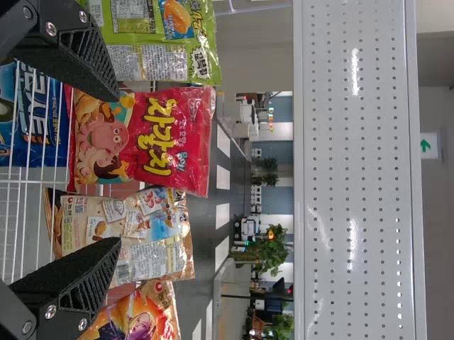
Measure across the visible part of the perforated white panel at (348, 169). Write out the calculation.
Actual size ≈ 19.2 cm
Opposite edges: (294, 170), (421, 169)
Apparent size = √((421 − 294)² + (170 − 169)²) = 127 px
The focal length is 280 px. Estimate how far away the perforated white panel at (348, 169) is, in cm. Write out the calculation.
Distance = focal length × actual size / apparent size = 280 × 19.2 / 127 = 42.3 cm
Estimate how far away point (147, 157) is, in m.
0.417
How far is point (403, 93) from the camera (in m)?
0.437
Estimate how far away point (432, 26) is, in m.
1.508
